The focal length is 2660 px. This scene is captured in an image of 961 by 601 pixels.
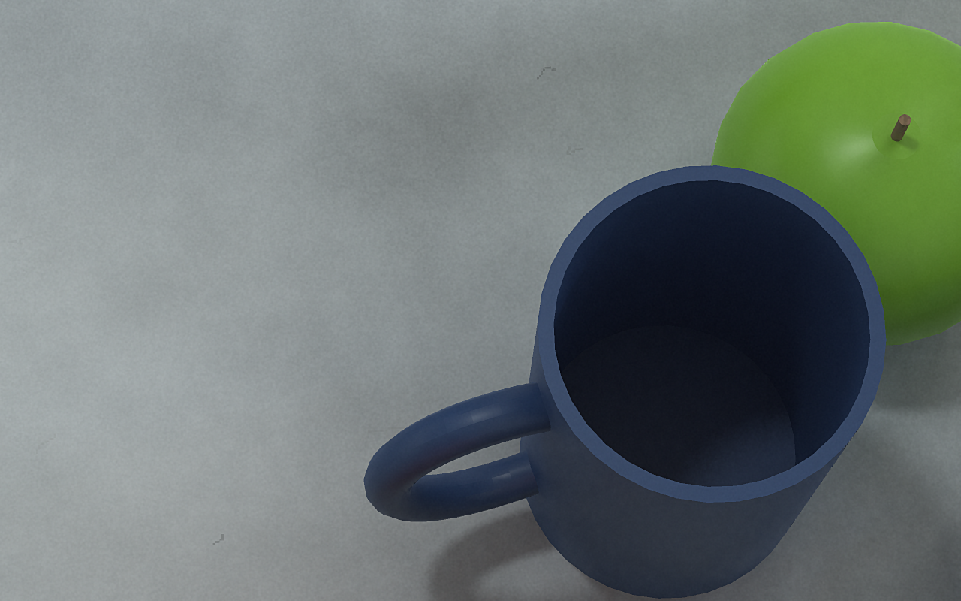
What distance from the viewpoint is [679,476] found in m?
0.60

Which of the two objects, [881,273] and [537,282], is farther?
[537,282]

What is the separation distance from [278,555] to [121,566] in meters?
0.04

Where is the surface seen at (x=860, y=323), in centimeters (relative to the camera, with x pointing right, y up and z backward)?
(7.3, -0.4, -51.2)

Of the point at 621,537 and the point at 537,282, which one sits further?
the point at 537,282

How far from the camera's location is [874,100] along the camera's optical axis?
0.56 meters

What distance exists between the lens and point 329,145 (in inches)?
24.74

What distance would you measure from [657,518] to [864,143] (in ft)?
0.33

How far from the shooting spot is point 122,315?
0.62 meters

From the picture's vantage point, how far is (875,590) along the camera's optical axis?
60.2 cm

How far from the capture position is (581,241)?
19.94 inches

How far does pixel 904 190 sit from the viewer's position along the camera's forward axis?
0.56 meters

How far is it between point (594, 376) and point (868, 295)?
0.12 m

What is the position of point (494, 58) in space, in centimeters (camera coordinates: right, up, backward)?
(0.3, 5.8, -63.5)

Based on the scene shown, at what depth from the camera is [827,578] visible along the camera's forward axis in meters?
0.60

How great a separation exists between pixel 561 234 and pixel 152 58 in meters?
0.11
